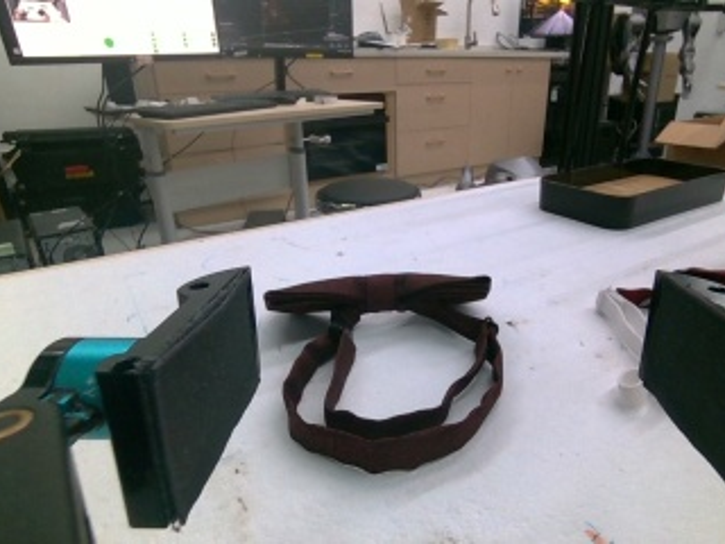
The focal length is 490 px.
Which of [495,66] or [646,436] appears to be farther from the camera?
[495,66]

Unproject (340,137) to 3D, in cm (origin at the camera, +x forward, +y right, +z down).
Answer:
(281.3, -11.6, -76.6)

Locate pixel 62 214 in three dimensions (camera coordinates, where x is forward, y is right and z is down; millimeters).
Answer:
(1626, -944, -183)

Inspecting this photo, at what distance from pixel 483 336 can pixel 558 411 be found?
4.8cm

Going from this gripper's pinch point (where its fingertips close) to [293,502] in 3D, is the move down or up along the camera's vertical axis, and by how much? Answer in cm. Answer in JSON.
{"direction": "down", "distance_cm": 7.0}

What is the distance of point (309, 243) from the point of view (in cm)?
40.7

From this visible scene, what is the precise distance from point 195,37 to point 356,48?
1.224m

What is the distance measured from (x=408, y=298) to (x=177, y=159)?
220.7 cm

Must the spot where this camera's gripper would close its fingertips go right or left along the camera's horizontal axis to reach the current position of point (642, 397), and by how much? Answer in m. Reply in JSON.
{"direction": "right", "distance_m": 0.103}

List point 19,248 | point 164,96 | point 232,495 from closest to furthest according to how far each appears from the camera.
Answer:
point 232,495, point 19,248, point 164,96

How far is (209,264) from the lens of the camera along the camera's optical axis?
375mm

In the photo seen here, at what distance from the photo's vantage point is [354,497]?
0.550ft

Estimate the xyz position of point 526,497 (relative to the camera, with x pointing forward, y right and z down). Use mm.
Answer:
(162, 56, 76)

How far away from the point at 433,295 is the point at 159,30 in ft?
5.369

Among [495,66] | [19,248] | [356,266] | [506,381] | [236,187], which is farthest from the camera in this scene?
[495,66]

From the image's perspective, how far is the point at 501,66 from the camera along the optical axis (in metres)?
3.120

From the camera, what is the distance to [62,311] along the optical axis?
311 millimetres

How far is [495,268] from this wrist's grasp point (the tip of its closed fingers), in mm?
242

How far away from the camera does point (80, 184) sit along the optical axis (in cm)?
238.2

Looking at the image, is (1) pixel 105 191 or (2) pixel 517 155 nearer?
(1) pixel 105 191

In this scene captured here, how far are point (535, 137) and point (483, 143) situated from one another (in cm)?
48.6

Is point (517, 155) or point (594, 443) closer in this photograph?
point (594, 443)

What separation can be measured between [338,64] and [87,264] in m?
2.507

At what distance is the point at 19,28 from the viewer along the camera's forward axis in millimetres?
1349

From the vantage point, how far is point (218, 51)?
5.624ft

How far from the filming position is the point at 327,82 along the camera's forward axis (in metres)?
2.647

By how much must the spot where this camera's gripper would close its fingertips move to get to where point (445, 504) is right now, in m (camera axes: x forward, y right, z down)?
(0.050, 0.009, 0.070)
